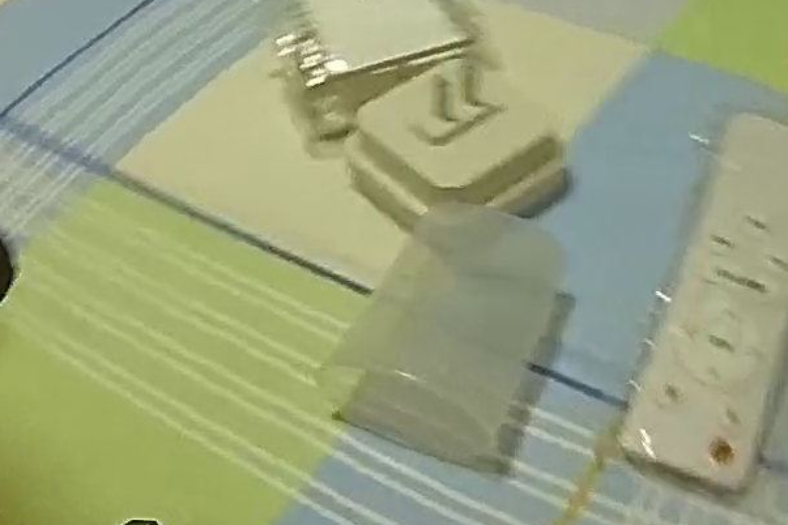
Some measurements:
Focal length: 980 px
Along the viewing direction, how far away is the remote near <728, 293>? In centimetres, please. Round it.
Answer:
The camera is 30 cm from the remote near <728, 293>.
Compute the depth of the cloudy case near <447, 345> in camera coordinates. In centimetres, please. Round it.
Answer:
It's 29 cm away.
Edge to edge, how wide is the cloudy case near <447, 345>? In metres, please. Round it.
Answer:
Somewhere near 0.05 m.
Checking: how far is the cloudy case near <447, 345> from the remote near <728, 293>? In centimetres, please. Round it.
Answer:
I'd say 9 cm.
